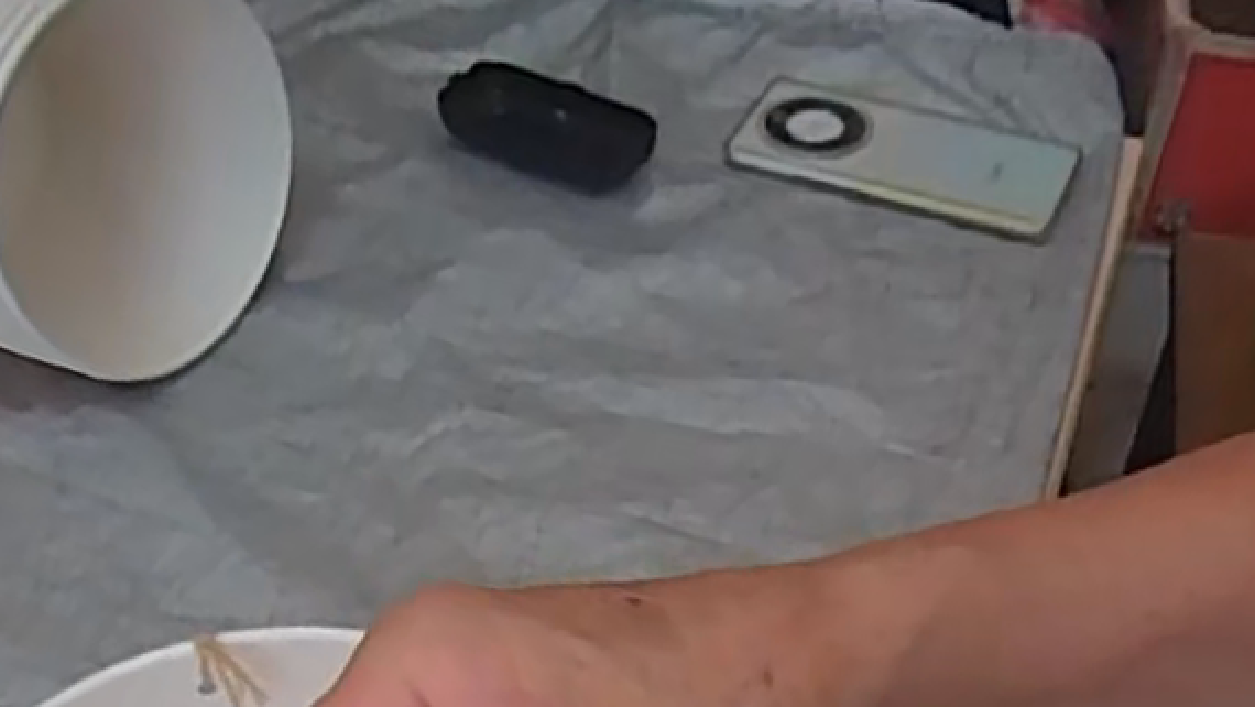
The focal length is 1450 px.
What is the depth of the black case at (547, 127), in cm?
72.3
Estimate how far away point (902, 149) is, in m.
0.715
